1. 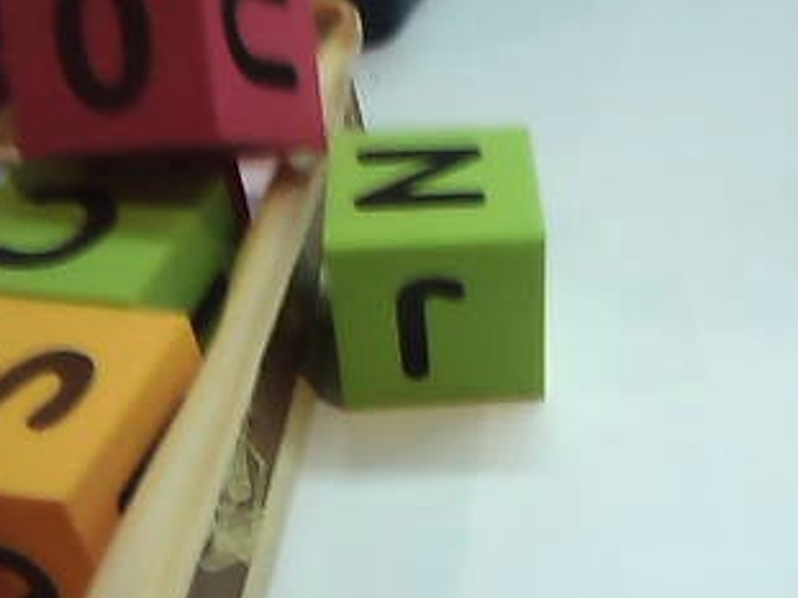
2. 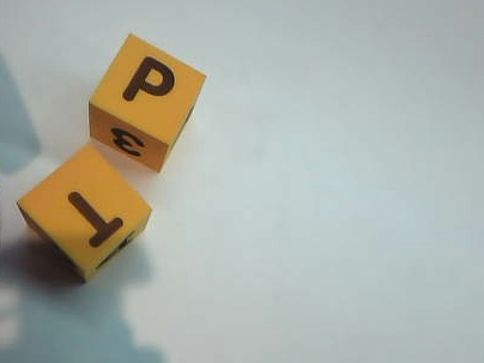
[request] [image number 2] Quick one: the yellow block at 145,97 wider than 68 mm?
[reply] No
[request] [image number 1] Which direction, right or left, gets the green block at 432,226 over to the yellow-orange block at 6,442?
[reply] Left
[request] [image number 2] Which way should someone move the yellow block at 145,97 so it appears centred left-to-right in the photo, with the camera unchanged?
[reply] Right
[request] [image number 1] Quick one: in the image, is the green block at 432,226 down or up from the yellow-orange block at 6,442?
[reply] Up
